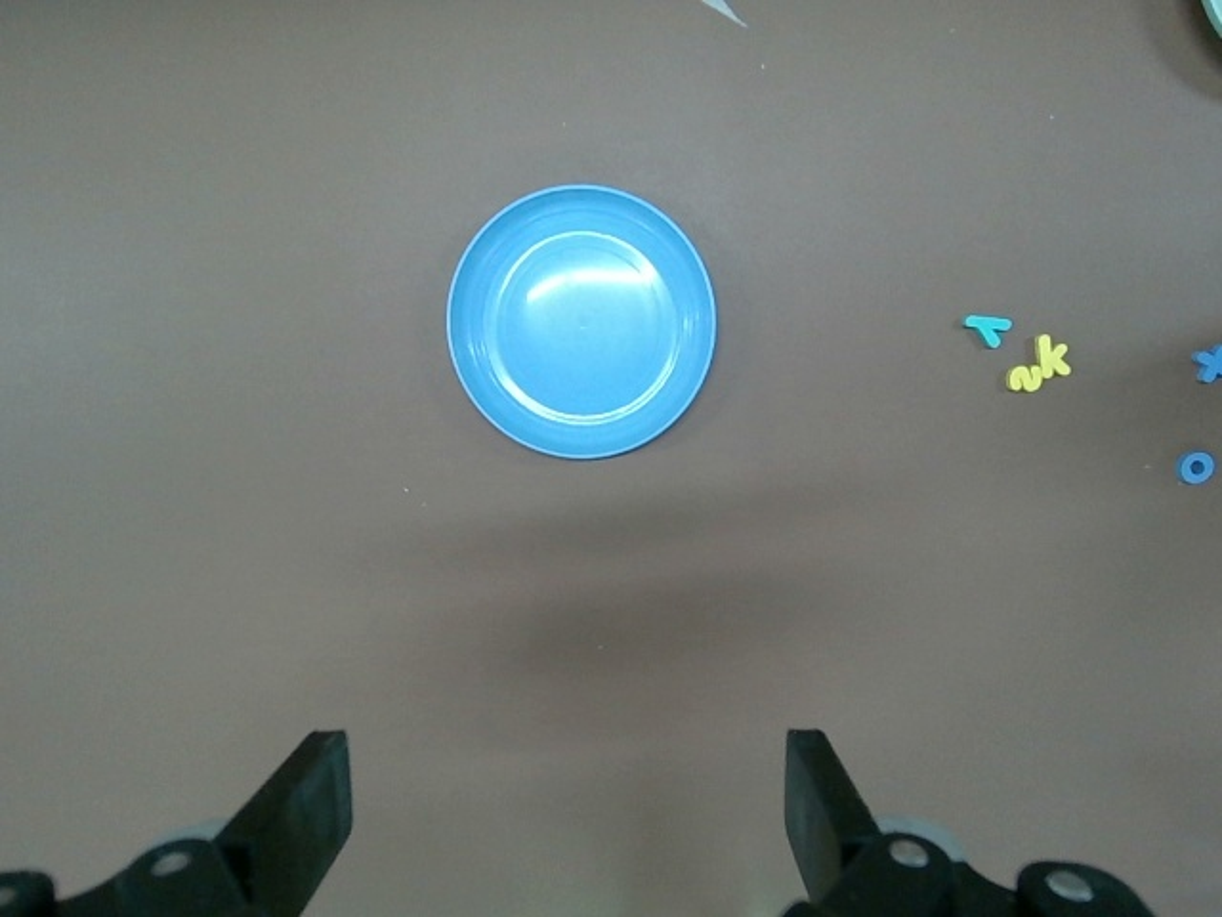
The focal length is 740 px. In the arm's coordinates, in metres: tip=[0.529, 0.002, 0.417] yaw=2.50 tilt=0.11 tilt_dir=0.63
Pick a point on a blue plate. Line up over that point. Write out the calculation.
Blue plate: at (583, 314)
Spot straight below the gripper: (620, 446)
Gap right in the picture ≈ -0.026 m
Gap up in the picture ≈ 0.099 m
Picture right, in the arm's axes = (cos(yaw), sin(yaw)) = (cos(2.50), sin(2.50)) = (-0.801, 0.598)
Picture up, in the arm's axes = (-sin(yaw), cos(yaw)) = (-0.598, -0.801)
Move = gap right × picture right + gap up × picture up = -0.026 × (-0.801, 0.598) + 0.099 × (-0.598, -0.801) = (-0.038, -0.095) m
New position = tip + move = (0.529, 0.002) + (-0.038, -0.095) = (0.491, -0.093) m
Distance to move = √((-0.038)² + (-0.095)²) = 0.102 m
Lined up already (within 0.02 m)? 0.102 ≥ 0.02, so no
